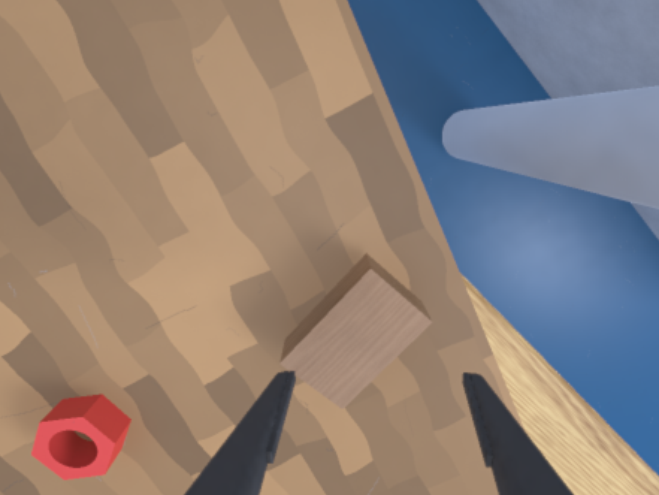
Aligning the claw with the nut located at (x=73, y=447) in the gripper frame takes 0.142 m to the left and 0.067 m down.
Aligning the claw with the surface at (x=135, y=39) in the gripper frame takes 0.090 m to the left and 0.105 m up.
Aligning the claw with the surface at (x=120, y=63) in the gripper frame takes 0.097 m to the left and 0.097 m up.
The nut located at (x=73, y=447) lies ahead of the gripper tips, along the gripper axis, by 0.026 m.
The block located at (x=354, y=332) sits 0.174 m from the camera.
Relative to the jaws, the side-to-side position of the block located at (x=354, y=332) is 0.010 m to the left.
